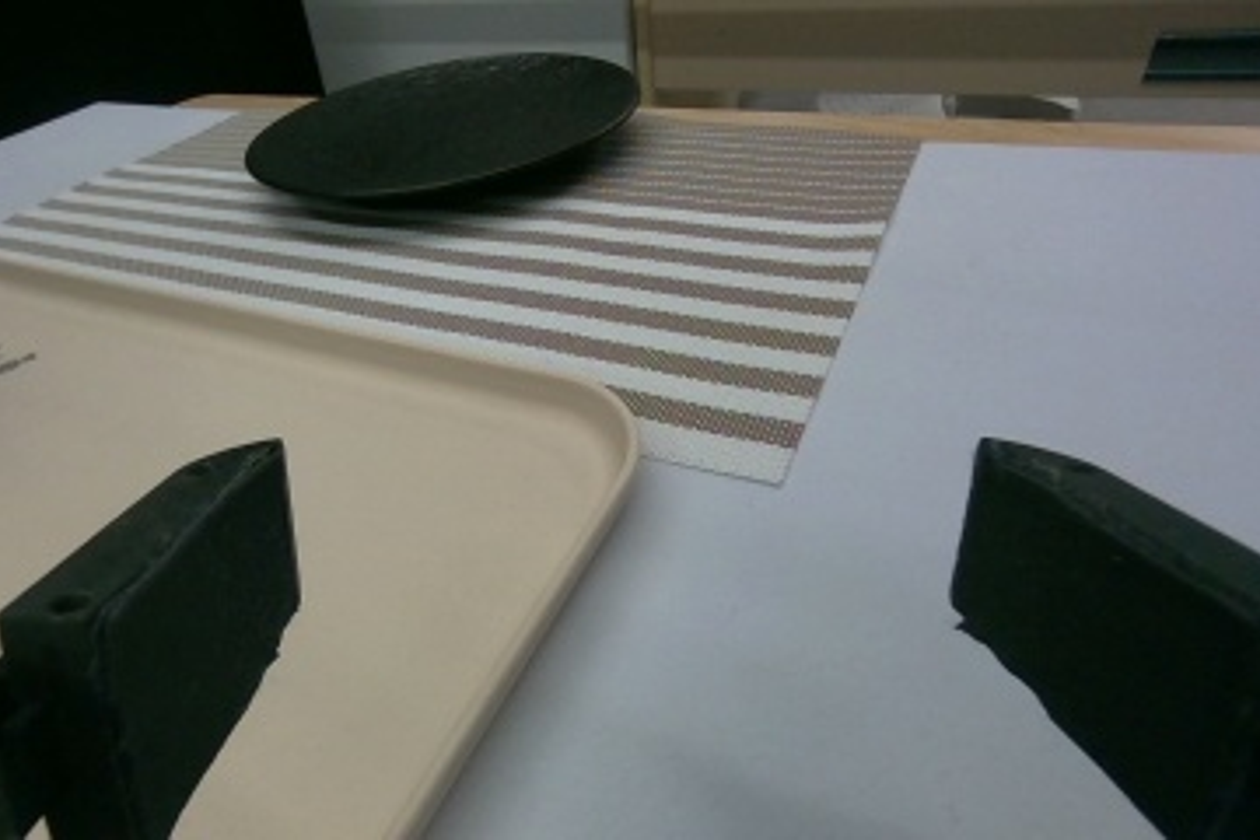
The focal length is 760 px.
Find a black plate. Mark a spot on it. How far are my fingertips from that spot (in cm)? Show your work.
Where the fingertips would meet: pixel (618, 463), depth ≈ 11.2 cm
Black plate: pixel (442, 117), depth ≈ 43.2 cm
Forward = object depth − fingertip depth = 43.2 − 11.2 = 32.0 cm
Right of the fingertips ≈ -7.5 cm
Down from the fingertips ≈ -17.8 cm
Distance = √(forward² + right² + down²) = √(32.0² + (-7.5)² + (-17.8)²) = 37.4 cm
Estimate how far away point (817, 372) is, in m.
0.23
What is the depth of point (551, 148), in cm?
35.9
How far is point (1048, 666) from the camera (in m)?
0.08
